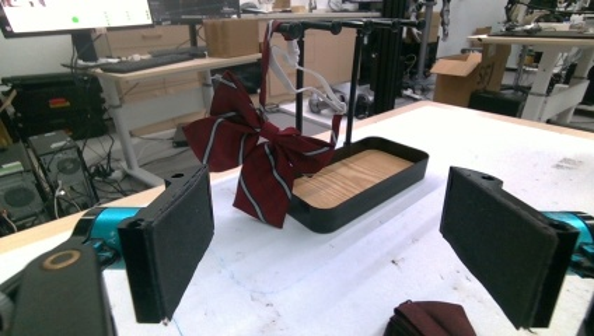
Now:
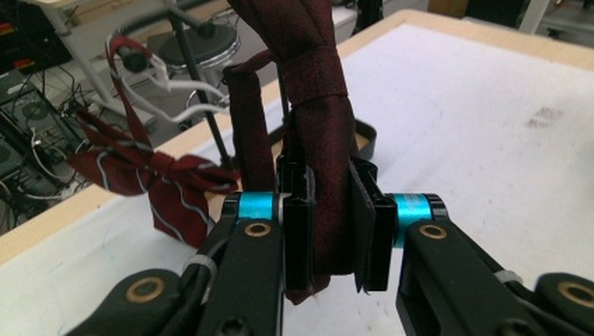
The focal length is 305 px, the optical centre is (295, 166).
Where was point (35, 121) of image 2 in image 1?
[65, 175]
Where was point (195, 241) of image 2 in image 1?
[275, 219]
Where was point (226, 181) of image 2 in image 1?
[326, 145]
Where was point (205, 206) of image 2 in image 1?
[291, 183]
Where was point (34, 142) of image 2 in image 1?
[59, 192]
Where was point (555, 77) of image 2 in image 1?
[567, 142]
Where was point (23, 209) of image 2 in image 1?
hidden
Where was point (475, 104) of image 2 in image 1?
[504, 152]
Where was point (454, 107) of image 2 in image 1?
[487, 153]
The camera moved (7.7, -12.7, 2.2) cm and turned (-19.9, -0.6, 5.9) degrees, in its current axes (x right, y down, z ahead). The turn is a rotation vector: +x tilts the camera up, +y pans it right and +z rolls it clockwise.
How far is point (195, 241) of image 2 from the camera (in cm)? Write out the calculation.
Match in image 1: (275, 219)
Lens distortion: small
Without the rotation = (275, 219) rotated by (19.9, 0.6, -5.9) degrees = (278, 114)
Parallax in y = 114 − 241 = -127 px
Pixels from centre = 114 − 166 = -52 px
Depth = (focal length × move down − pixels from centre × move ahead) ÷ parallax = (305 × (-12.7) − (-52) × 2.2) ÷ (-127) = (-3873.5 − (-114.4)) ÷ (-127) = -3759.1 ÷ (-127) = 29.6 cm
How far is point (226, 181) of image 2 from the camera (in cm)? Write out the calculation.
Match in image 1: (326, 145)
Lens distortion: small
Without the rotation = (326, 145) rotated by (19.9, 0.6, -5.9) degrees = (324, 28)
Parallax in y = 28 − 181 = -153 px
Pixels from centre = 28 − 166 = -138 px
Depth = (focal length × move down − pixels from centre × move ahead) ÷ parallax = (305 × (-12.7) − (-138) × 2.2) ÷ (-153) = (-3873.5 − (-303.6)) ÷ (-153) = -3569.9 ÷ (-153) = 23.3 cm
